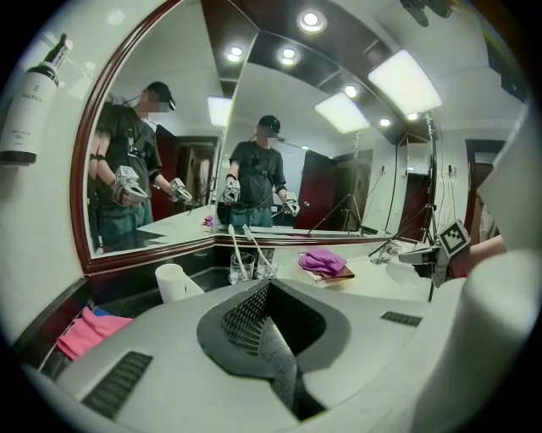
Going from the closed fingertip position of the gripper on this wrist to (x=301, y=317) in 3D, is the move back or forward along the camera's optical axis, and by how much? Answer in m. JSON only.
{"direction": "back", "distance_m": 0.045}

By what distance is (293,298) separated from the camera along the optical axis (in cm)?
7.4

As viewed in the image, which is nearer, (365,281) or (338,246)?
(365,281)

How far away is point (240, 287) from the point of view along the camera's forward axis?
0.090m

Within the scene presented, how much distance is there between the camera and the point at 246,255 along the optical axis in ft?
1.386

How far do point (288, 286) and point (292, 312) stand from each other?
0.068ft

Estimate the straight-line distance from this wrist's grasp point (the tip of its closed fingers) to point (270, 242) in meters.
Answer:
0.389

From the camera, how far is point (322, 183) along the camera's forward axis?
2.085 m

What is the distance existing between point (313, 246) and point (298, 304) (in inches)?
20.84

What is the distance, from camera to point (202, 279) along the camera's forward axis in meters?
0.372

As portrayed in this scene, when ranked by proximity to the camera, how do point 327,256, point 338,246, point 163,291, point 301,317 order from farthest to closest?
point 338,246, point 327,256, point 163,291, point 301,317

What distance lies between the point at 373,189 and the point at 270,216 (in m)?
1.398

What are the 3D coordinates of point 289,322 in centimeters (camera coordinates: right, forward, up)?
(1.6, 7.5, -7.8)

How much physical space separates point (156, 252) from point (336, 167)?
2622mm

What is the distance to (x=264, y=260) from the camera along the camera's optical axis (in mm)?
417

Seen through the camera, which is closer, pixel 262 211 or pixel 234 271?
pixel 234 271

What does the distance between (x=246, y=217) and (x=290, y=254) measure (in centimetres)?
66.0

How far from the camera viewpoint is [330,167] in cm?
207.8

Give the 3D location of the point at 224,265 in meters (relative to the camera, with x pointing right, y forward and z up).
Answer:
(-0.165, 0.460, -0.200)

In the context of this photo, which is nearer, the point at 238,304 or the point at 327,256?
the point at 238,304

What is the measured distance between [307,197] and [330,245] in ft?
5.078

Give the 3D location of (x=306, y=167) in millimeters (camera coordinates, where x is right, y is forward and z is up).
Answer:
(636, 1939, 766)

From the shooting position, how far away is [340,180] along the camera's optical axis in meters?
2.085

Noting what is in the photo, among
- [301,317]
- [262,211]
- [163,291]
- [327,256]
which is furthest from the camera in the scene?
[262,211]

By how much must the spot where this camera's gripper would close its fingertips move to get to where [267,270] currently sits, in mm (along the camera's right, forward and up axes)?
(-9, 312, -142)

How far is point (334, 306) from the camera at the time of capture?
0.191 feet

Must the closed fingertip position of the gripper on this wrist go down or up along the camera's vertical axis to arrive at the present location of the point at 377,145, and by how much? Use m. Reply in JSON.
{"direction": "up", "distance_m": 0.973}
